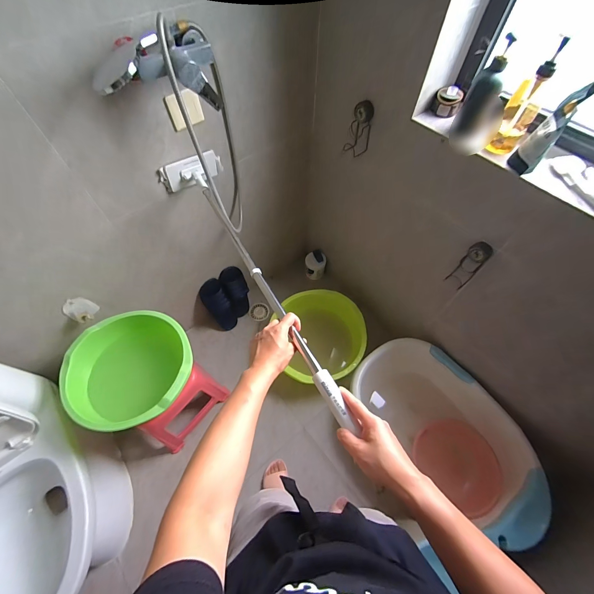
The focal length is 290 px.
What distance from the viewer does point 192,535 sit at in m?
0.265

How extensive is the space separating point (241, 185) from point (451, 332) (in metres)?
1.017

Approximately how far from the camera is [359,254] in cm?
133.9

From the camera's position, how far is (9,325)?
0.841 metres

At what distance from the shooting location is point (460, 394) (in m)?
1.198

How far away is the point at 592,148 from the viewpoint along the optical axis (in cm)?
65.6

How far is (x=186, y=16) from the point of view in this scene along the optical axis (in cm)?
63.4

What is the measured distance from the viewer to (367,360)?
1237mm

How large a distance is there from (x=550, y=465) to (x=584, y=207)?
982 mm

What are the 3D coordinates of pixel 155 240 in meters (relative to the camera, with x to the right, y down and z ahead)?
(-0.493, -0.195, 0.992)

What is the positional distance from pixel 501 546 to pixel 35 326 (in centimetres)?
166.5

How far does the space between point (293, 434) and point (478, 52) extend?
1.421 m

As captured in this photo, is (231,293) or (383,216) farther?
(231,293)

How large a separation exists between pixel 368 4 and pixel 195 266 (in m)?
1.003

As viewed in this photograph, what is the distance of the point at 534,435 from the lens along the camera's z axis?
1.093 m

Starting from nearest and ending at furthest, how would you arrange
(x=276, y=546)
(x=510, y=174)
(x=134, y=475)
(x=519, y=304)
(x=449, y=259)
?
(x=276, y=546)
(x=510, y=174)
(x=519, y=304)
(x=449, y=259)
(x=134, y=475)

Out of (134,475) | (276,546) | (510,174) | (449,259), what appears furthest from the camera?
(134,475)

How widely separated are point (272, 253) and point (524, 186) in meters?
1.093

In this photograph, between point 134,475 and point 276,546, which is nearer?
point 276,546

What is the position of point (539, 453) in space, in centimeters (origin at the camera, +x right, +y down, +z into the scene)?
(92.8, 59.8, 109.5)

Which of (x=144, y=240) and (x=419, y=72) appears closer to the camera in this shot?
(x=419, y=72)

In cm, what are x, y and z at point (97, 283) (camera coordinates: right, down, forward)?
(-66.8, -4.6, 95.9)

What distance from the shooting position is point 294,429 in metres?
1.283
